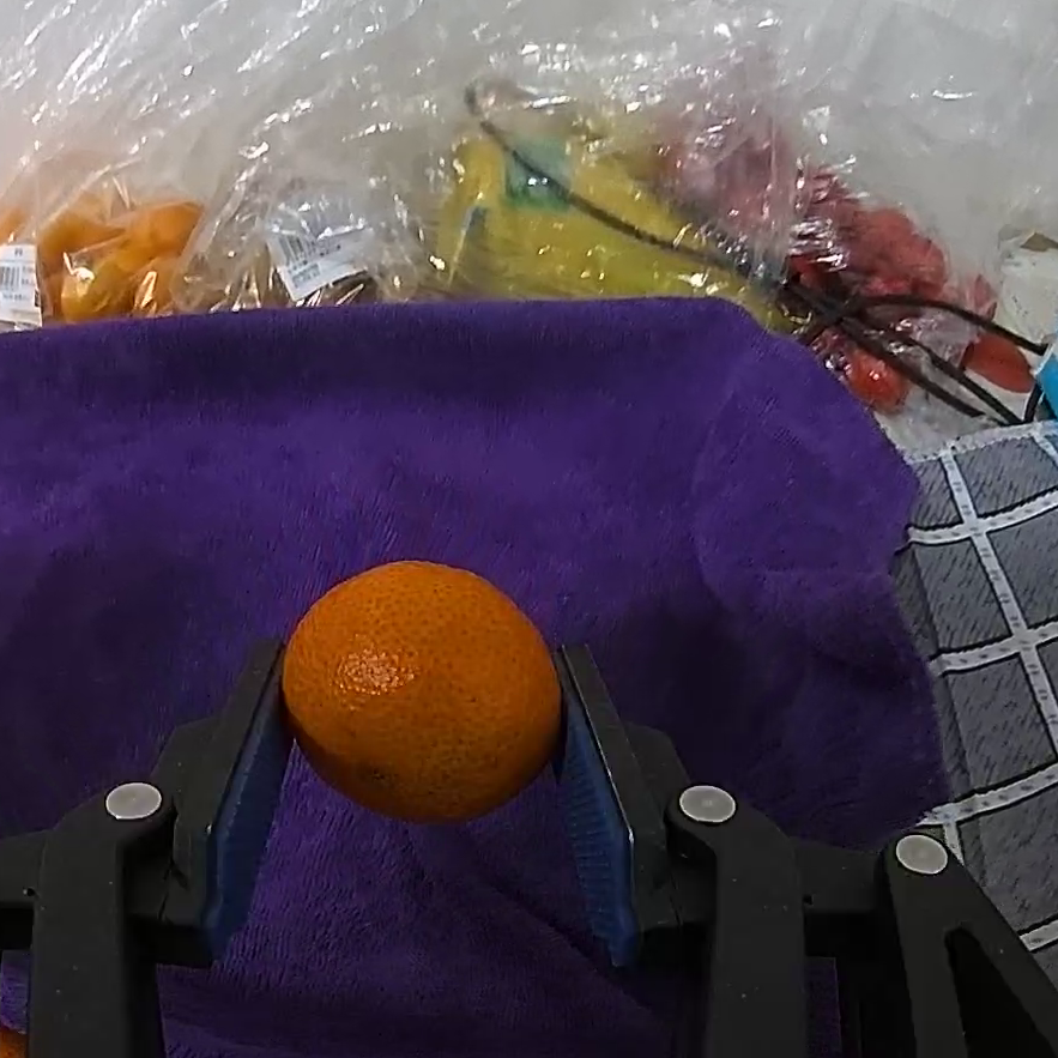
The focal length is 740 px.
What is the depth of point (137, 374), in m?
0.242
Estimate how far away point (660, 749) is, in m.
0.087
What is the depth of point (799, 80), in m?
0.182
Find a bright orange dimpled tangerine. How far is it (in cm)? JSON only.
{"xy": [422, 689], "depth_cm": 9.5}
